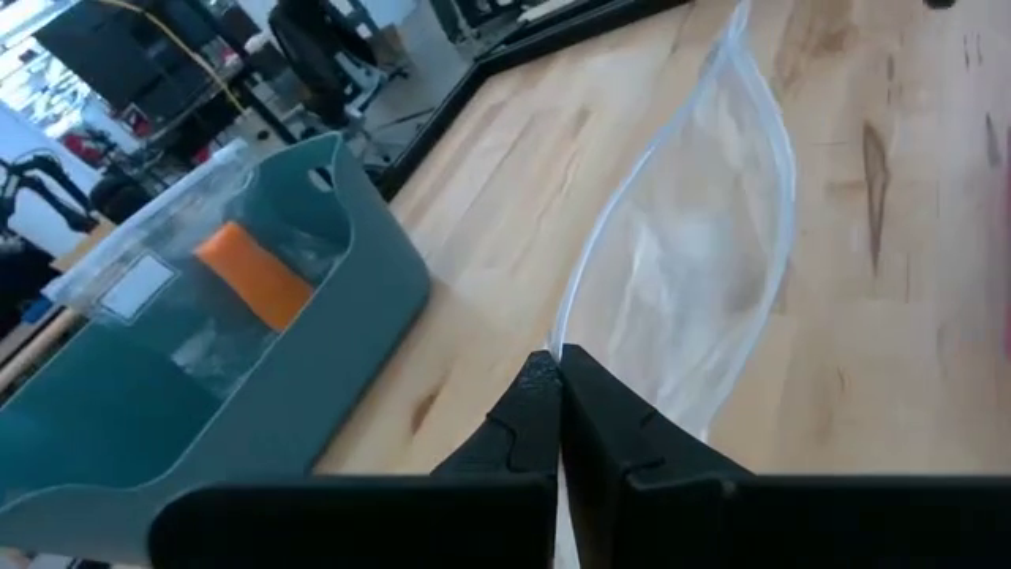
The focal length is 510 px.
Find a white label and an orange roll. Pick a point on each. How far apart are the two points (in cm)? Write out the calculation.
White label: at (149, 275), depth ≈ 36.5 cm
Orange roll: at (272, 290), depth ≈ 40.4 cm
Gap across the image ≈ 7.2 cm
Depth gap = 40.4 - 36.5 = 3.9 cm
Straight-line distance = √(gap across the image² + depth gap²) = √(7.2² + 3.9²) = 8.2 cm
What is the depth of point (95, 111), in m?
2.404
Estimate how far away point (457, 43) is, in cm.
463.2
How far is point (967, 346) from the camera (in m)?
0.171
